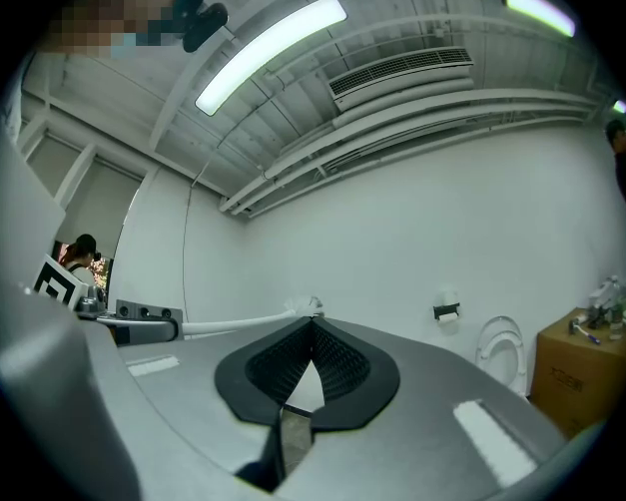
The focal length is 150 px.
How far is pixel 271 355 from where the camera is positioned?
2.68 inches

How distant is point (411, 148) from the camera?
3.556 ft

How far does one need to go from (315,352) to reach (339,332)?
3.2 cm

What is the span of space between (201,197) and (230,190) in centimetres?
41.6

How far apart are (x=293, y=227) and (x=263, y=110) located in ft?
4.171

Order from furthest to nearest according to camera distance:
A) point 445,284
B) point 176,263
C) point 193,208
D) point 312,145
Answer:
point 193,208 > point 176,263 > point 312,145 > point 445,284

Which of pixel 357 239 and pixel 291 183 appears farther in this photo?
pixel 291 183

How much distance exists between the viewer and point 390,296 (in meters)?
1.063

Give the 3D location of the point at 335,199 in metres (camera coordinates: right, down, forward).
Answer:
(0.242, -0.541, 1.526)

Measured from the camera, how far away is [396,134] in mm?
1081

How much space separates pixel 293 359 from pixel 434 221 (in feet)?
4.478

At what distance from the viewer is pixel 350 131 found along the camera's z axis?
3.348 ft

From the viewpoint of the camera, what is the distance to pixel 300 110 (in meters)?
1.114

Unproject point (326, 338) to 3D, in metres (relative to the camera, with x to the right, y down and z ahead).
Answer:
(0.009, 0.054, 0.085)

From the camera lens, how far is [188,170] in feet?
4.650

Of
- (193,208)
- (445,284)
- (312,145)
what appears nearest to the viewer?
(445,284)

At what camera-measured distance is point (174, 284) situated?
1308mm

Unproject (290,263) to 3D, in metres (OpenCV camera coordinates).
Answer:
(-0.253, 0.149, 1.647)

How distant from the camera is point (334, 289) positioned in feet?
4.313

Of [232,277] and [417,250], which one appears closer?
[417,250]

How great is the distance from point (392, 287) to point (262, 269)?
1494mm

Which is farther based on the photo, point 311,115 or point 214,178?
point 214,178

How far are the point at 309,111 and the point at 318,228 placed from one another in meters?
1.184
